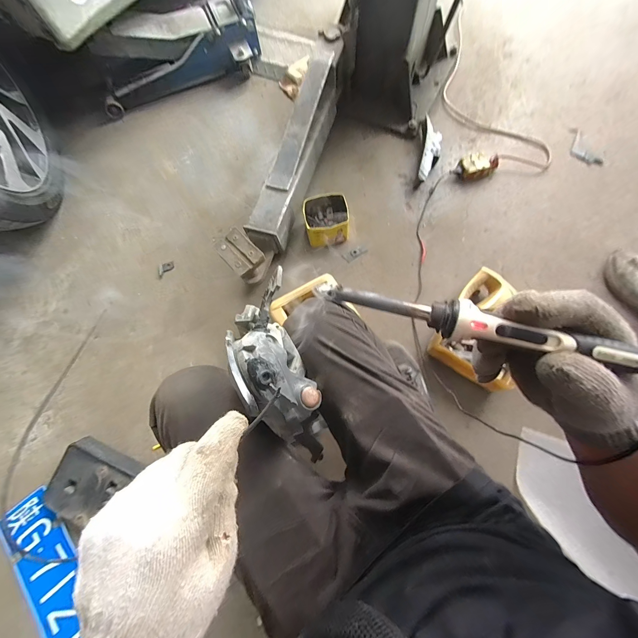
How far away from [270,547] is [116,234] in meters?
1.068

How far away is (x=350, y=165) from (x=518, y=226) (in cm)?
60.4

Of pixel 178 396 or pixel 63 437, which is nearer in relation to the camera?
pixel 178 396

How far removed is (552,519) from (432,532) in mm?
602

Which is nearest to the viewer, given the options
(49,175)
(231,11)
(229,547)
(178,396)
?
(229,547)

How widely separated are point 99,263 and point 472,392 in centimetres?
120.5

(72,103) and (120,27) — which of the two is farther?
(72,103)

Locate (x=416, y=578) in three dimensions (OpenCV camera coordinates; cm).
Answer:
(9.5, 25.3, 27.3)

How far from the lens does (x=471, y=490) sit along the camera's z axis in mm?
338

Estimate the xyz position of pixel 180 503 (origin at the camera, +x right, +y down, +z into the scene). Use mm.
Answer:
(-76, 102, 155)

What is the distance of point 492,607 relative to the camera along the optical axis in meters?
0.237

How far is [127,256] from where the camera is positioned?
0.936 m

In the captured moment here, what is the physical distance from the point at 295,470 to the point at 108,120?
1.539m

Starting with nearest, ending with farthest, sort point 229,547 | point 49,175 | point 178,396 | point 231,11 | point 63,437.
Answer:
point 229,547 < point 178,396 < point 63,437 < point 49,175 < point 231,11

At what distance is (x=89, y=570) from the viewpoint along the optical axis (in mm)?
152

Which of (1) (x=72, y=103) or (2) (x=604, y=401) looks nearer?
(2) (x=604, y=401)

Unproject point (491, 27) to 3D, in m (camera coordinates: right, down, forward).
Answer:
(0.717, -1.209, 1.162)

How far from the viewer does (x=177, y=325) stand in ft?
2.818

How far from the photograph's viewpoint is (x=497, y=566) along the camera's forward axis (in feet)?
0.858

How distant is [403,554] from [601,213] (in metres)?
1.187

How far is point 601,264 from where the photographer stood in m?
0.841

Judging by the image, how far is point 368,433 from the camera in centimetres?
34.8

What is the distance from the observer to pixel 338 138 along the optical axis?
1078mm
